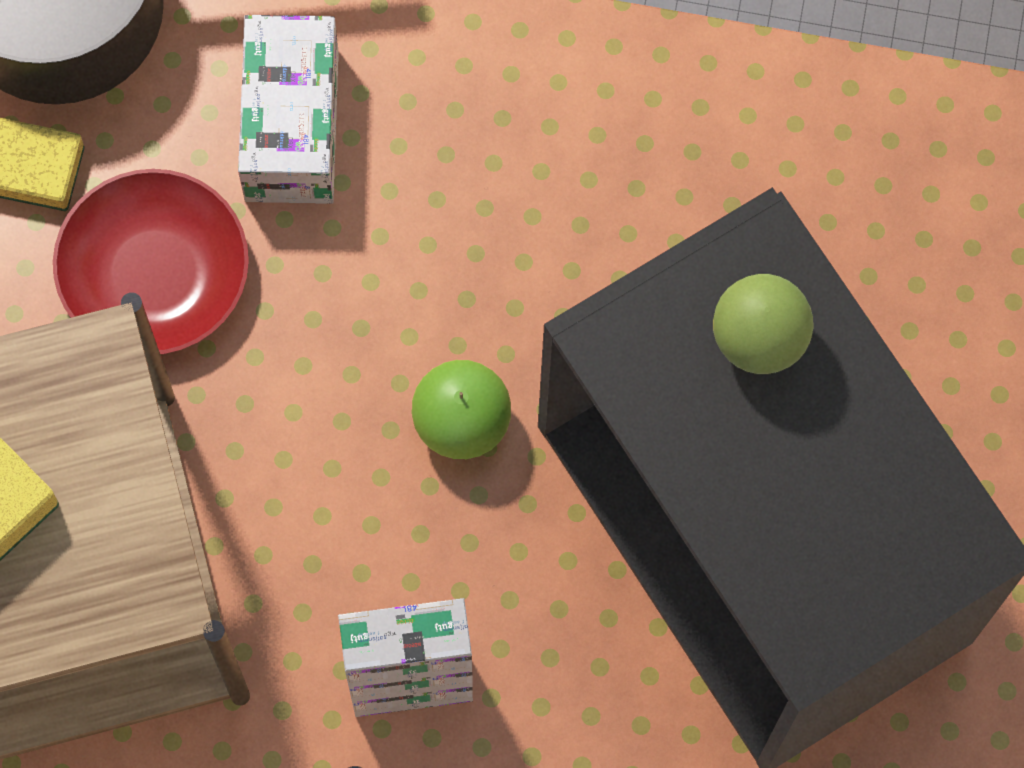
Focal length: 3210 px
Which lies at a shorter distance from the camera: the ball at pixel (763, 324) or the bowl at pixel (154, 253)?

ball

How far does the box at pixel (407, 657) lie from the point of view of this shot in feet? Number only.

7.2

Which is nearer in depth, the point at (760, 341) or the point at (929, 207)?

point at (760, 341)

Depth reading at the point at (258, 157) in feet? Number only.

7.9

